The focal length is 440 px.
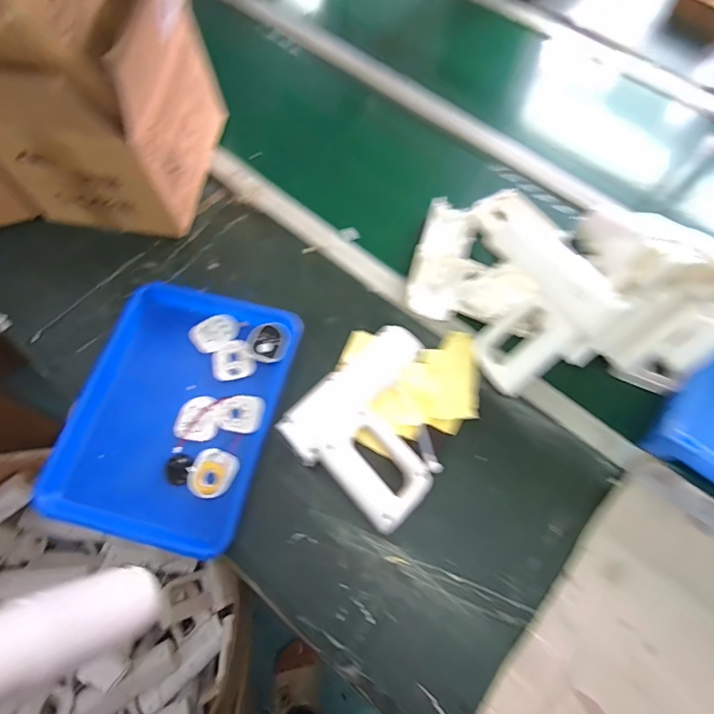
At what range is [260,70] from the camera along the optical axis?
37.36 inches

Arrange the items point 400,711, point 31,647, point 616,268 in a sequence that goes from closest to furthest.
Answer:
point 31,647 → point 400,711 → point 616,268

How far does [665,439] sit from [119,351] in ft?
2.46

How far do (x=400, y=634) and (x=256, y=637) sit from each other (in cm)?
80.1

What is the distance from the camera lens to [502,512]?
1.872 ft

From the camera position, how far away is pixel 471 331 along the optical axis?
2.090 ft

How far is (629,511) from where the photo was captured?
1.842ft

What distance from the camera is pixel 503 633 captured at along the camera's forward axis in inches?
20.37

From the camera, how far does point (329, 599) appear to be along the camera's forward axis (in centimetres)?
53.1

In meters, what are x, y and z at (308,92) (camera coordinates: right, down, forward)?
(-0.112, -0.608, 1.017)

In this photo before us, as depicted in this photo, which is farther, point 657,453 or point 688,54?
point 688,54

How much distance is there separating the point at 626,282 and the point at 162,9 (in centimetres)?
67.9

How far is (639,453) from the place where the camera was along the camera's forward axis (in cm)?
60.4

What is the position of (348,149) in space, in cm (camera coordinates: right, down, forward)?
(-2.2, -51.6, 110.3)

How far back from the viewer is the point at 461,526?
1.867 feet

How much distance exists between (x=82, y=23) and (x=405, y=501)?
0.63 metres

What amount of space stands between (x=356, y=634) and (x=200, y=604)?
2.469 feet

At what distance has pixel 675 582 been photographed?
21.11 inches

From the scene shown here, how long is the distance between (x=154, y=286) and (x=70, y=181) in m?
0.19

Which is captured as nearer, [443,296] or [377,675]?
[377,675]

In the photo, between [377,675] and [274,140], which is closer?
[377,675]

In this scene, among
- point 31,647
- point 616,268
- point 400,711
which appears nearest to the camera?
point 31,647

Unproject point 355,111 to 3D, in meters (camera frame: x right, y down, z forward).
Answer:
(-0.005, -0.594, 1.074)
